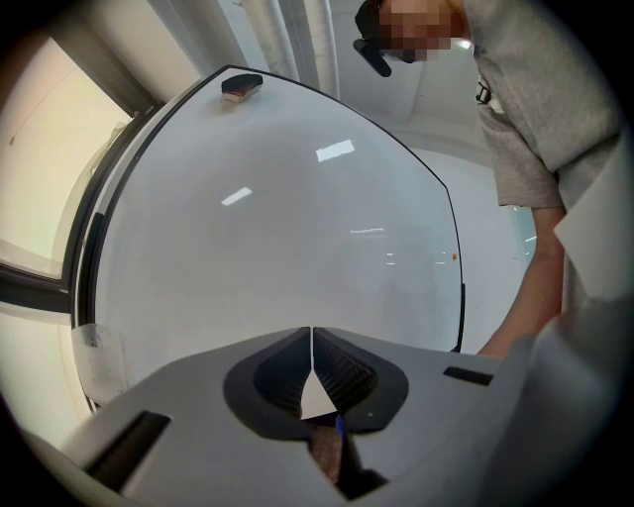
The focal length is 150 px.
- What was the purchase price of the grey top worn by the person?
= The photo does not show its price.
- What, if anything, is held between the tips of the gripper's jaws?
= Nothing appears to be held.
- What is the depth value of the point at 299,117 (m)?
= 0.30
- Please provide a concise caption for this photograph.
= A fisheye view from a gripper shows a glossy white panel in a room, with a person in a grey top at the right.
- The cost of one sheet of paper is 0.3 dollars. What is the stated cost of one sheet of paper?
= 0.3 dollars
